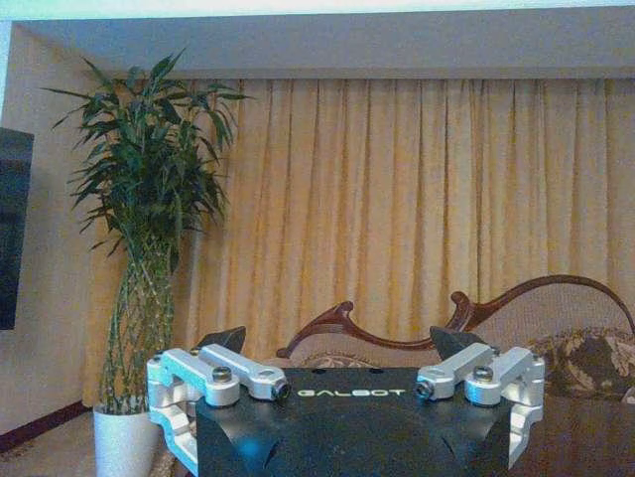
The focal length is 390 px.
- Depth estimate for point [284, 185], please.
[1] 5.20 m [2] 2.62 m
- [2]
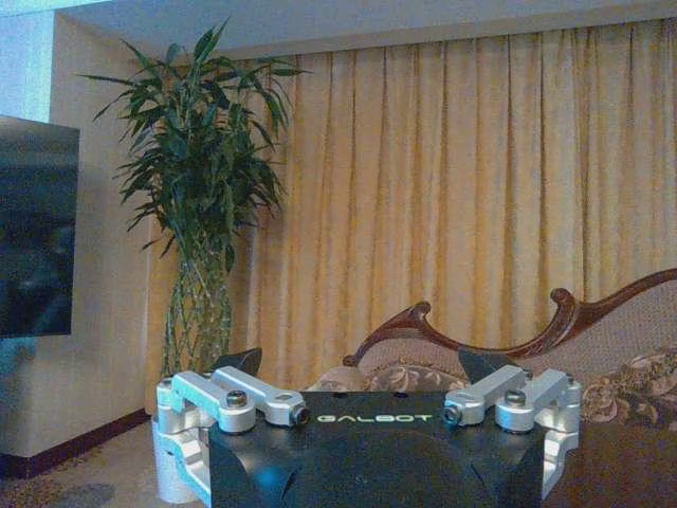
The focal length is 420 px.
- Depth estimate for point [308, 46], please.
[1] 0.55 m [2] 2.41 m [3] 1.15 m [4] 0.26 m
- [2]
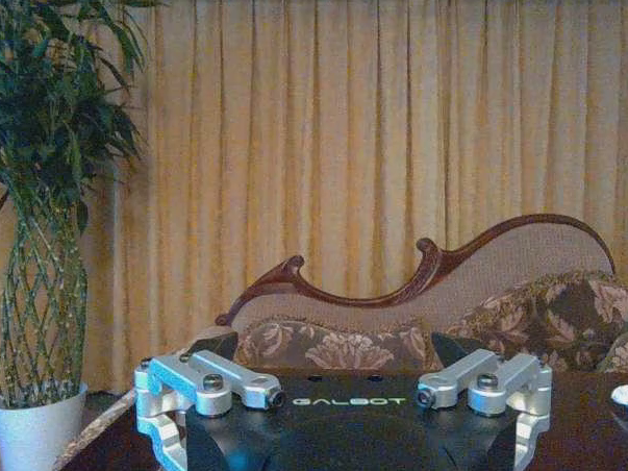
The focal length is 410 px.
- Depth estimate for point [258, 358], please.
[1] 0.30 m [2] 1.44 m [3] 0.51 m [4] 0.86 m
- [2]
